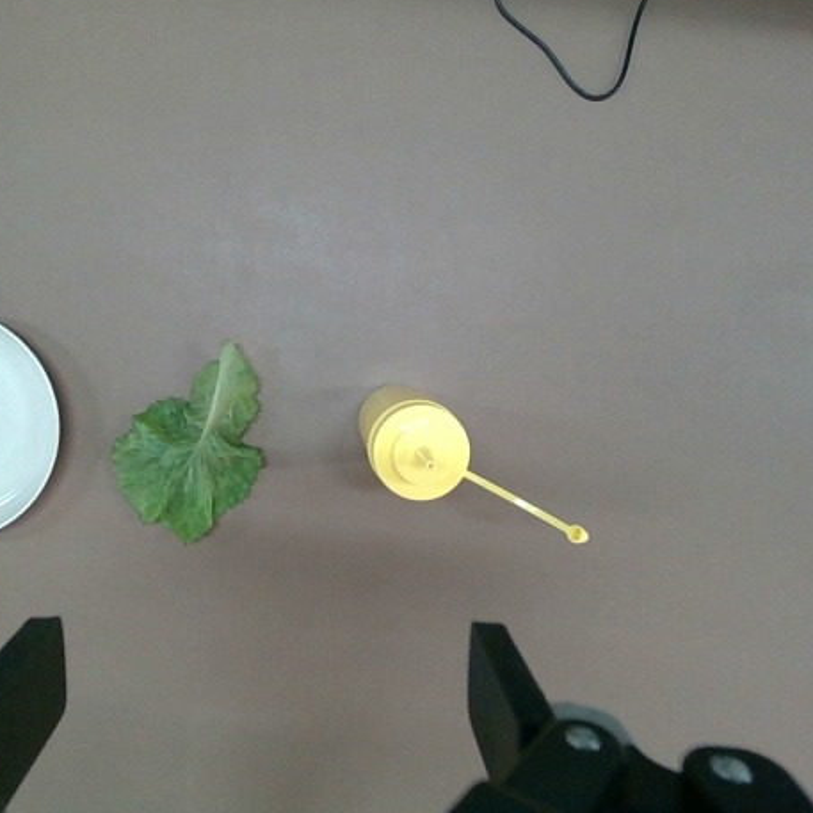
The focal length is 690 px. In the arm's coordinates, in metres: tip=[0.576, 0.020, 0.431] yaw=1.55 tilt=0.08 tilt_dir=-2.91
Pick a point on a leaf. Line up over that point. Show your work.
Leaf: pixel (185, 465)
Where the gripper would land: (312, 437)
Gap right in the picture ≈ -0.108 m
Gap up in the picture ≈ -0.020 m
Picture right, in the arm's axes = (cos(yaw), sin(yaw)) = (cos(1.55), sin(1.55)) = (0.021, 1.000)
Picture up, in the arm's axes = (-sin(yaw), cos(yaw)) = (-1.000, 0.021)
Move = gap right · picture right + gap up · picture up = -0.108 · (0.021, 1.000) + (-0.020) · (-1.000, 0.021) = (0.018, -0.108) m
Target = tip + move = (0.576, 0.020) + (0.018, -0.108) = (0.594, -0.088) m
Distance to move = √(0.018² + (-0.108)²) = 0.109 m
Lined up to begin with (within 0.02 m)? 0.109 ≥ 0.02, so no
